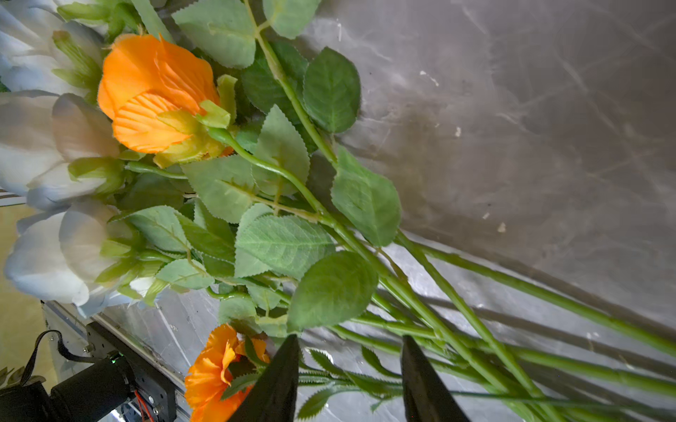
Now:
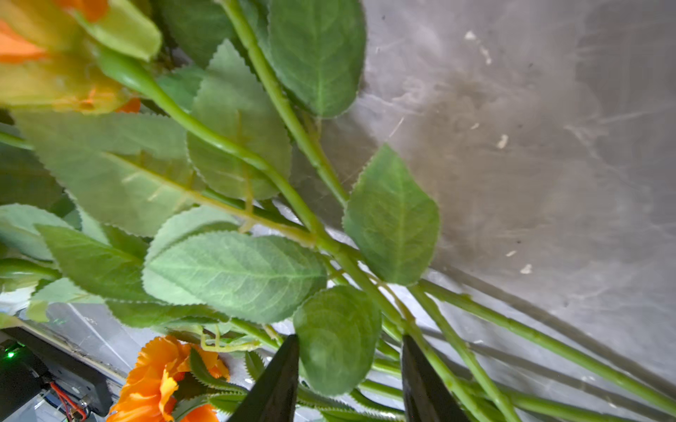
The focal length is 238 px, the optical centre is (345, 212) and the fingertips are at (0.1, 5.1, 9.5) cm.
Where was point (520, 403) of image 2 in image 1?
[522, 355]
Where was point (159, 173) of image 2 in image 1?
[240, 187]
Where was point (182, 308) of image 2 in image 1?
[246, 283]
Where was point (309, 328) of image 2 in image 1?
[322, 276]
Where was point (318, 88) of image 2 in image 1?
[331, 116]
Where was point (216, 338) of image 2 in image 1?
[266, 314]
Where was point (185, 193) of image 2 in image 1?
[250, 196]
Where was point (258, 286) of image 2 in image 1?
[292, 252]
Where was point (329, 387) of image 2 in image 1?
[334, 317]
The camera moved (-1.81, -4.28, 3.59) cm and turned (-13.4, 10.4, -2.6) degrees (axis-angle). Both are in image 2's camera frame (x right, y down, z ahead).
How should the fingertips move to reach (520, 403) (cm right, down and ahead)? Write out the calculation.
Same point in image 1: (522, 355)
Lens distortion: small
Corrected for the turn = (522, 355) rotated by (13.4, -10.4, 2.6) degrees = (445, 283)
Disparity in y = 283 - 403 = -120 px
Pixels from centre = 283 - 212 = 71 px
Depth = (focal length · move down - pixels from centre · move ahead) / disparity = (238 · (-4.28) - 71 · 3.59) / (-120) = (-1018.64 - 254.89) / (-120) = -1273.53 / (-120) = 10.6 cm
Right of the camera ≈ 7.8 cm
Down from the camera ≈ 8.0 cm
Offset = (right, down, depth) - fingertips = (7.8, 8.0, 10.6) - (0.1, 5.1, 9.5) = (7.7, 2.9, 1.1) cm
Would the fingertips close on that exact spot? no
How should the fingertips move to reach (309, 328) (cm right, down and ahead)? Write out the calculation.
Same point in image 1: (322, 276)
Lens distortion: small
Corrected for the turn = (322, 276) rotated by (13.4, -10.4, 2.6) degrees = (277, 218)
Disparity in y = 218 - 328 = -110 px
Pixels from centre = 218 - 212 = 6 px
Depth = (focal length · move down - pixels from centre · move ahead) / disparity = (238 · (-4.28) - 6 · 3.59) / (-110) = (-1018.64 - 21.54) / (-110) = -1040.18 / (-110) = 9.5 cm
Right of the camera ≈ -1.4 cm
Down from the camera ≈ 4.3 cm
Offset = (right, down, depth) - fingertips = (-1.4, 4.3, 9.5) - (0.1, 5.1, 9.5) = (-1.5, -0.8, 0.0) cm
Would the fingertips close on that exact spot? yes
